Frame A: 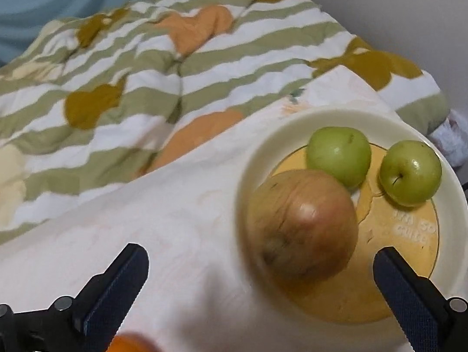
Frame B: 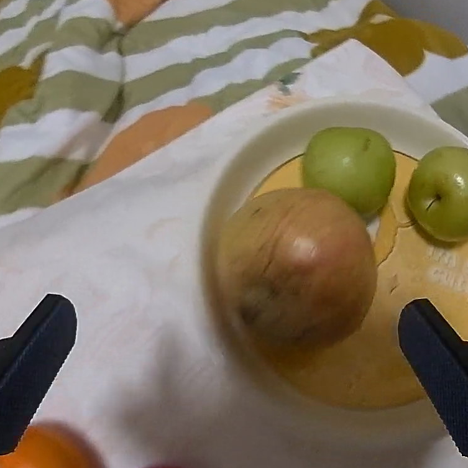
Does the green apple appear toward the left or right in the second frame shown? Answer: right
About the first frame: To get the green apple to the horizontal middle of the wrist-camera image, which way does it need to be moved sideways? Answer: left
